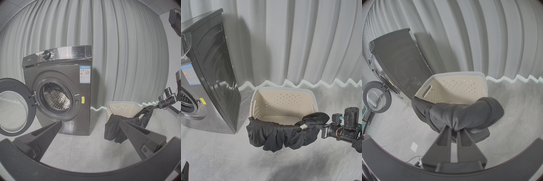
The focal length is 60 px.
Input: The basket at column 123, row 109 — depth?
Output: Close to 701 millimetres.
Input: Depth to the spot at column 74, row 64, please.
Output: Somewhere near 349 millimetres.
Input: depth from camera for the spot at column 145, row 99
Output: That's 1145 millimetres.
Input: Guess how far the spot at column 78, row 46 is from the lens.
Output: About 319 millimetres.
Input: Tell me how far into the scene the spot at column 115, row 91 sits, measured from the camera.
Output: Estimated at 1073 millimetres.
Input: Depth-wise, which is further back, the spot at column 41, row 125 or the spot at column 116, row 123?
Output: The more distant is the spot at column 41, row 125.
